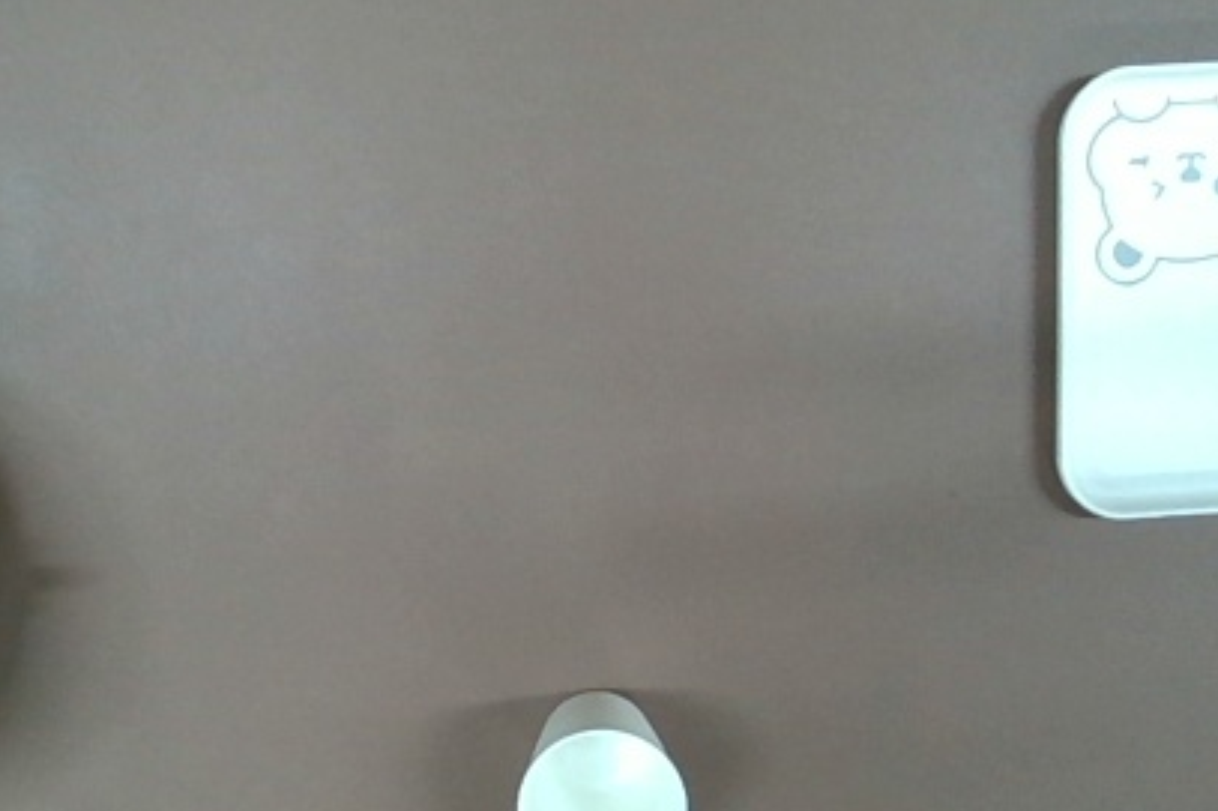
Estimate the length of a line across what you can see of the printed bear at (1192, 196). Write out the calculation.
Actual span ≈ 7.6 cm
Endpoints: (1188, 103), (1196, 258)
Span in pixels = √((1196 − 1188)² + (258 − 103)²) = 155 px
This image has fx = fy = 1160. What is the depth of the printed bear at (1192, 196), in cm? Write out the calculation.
Distance from the camera = focal length × actual span / span in pixels = 1160 × 7.6 / 155 = 56.9 cm
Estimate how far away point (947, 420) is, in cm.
58.7
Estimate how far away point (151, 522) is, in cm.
59.2
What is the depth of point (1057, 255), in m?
0.572
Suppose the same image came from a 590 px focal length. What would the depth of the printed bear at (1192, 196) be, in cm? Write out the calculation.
Distance from the camera = focal length × actual span / span in pixels = 590 × 7.6 / 155 = 28.9 cm
